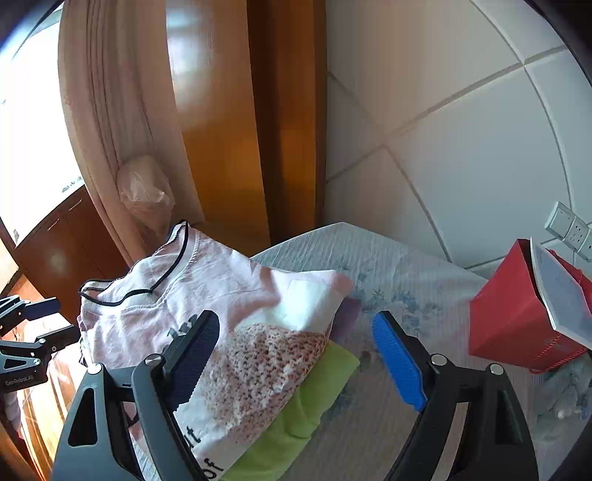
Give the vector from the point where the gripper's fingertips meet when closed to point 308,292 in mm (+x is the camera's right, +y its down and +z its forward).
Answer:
(7, -11, 7)

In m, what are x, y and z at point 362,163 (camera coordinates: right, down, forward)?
(0.167, -0.215, 0.516)

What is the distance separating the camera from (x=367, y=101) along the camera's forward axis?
1.309 feet

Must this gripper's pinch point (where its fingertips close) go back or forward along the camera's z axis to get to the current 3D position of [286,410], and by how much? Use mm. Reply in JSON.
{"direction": "back", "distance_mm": 26}

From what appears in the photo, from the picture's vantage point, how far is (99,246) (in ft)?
2.332

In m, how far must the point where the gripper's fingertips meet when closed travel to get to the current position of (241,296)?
0.038

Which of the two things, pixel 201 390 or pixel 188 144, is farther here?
pixel 188 144

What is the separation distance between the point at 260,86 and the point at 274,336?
1.525ft

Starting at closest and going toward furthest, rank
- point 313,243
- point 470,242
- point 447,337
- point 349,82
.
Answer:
point 447,337
point 313,243
point 349,82
point 470,242

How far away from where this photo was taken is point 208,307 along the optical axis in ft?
0.452

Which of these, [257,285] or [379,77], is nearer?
[257,285]

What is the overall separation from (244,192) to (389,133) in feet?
1.208

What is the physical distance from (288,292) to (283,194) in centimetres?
46.5

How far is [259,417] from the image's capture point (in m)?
0.093

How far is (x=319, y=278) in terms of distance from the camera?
146 mm

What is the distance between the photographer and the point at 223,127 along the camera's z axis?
0.434 meters

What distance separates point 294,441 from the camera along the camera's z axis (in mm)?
97

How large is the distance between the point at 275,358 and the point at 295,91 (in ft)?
1.471

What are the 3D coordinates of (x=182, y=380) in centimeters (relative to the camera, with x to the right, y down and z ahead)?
(-4.3, 5.0, 6.9)

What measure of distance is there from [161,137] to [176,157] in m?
0.148

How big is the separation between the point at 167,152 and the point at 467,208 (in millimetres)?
1124

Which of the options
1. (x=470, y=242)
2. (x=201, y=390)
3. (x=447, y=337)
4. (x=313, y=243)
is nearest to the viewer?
(x=201, y=390)

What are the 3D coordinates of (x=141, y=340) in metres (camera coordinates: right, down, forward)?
(-0.113, 0.066, 0.131)

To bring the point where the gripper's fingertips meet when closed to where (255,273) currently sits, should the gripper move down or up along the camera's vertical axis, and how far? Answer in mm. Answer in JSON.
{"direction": "up", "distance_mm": 21}

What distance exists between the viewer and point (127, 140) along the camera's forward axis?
777 mm

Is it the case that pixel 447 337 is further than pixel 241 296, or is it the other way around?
pixel 447 337

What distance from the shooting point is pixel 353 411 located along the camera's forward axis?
0.610ft
